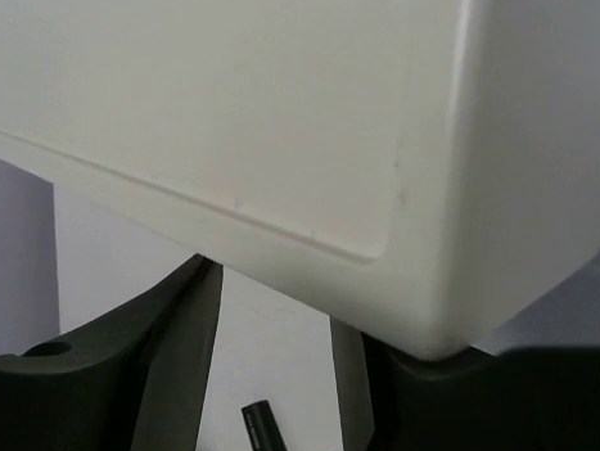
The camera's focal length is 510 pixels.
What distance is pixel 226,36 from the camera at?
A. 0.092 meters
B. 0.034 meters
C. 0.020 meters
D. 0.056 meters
A.
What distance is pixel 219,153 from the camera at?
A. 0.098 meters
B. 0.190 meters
A.
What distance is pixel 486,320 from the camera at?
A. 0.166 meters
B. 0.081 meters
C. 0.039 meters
B.
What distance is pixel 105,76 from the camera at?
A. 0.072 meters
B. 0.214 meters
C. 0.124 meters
C.
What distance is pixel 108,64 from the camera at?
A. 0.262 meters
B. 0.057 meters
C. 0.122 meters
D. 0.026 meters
C.
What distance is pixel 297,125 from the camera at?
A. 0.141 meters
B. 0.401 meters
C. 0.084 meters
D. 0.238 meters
C.
